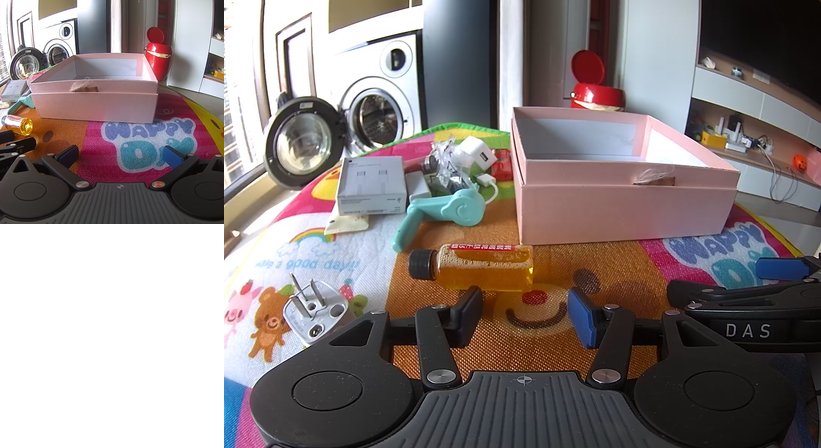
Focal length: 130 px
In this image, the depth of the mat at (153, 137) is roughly 0.165 m.
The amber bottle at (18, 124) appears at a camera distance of 0.158 m.
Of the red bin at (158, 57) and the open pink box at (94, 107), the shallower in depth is the open pink box.
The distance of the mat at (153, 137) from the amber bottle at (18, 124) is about 0.201 m.
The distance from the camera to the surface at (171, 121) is 0.188 m.
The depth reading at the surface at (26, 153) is 0.147 m.
